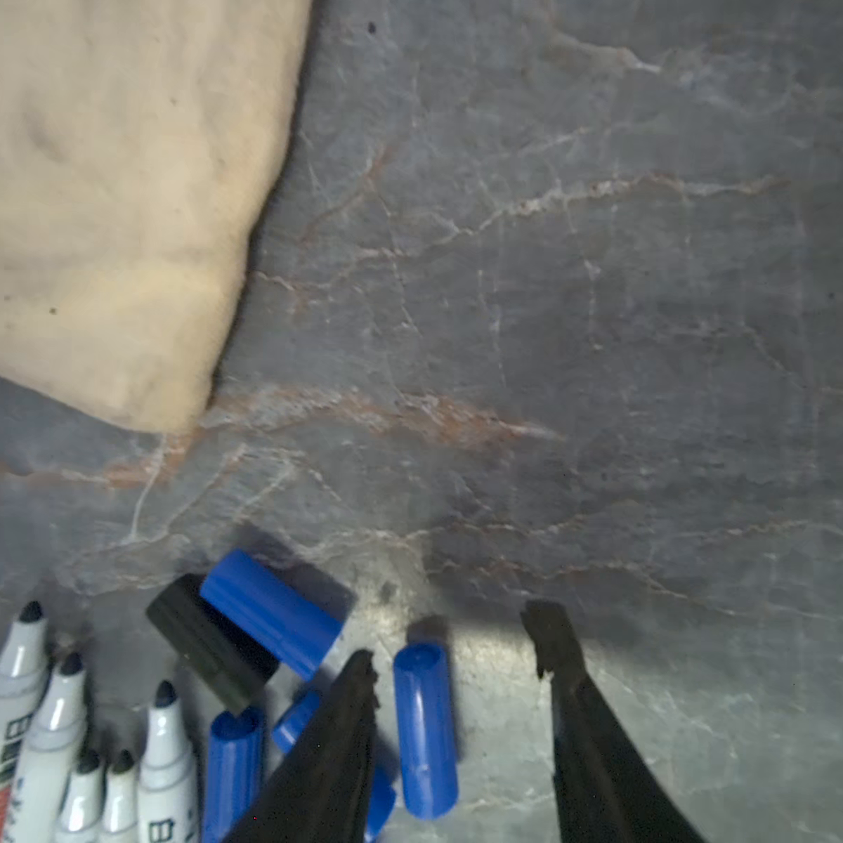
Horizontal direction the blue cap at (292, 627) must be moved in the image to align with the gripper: right.
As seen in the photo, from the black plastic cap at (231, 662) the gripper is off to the right.
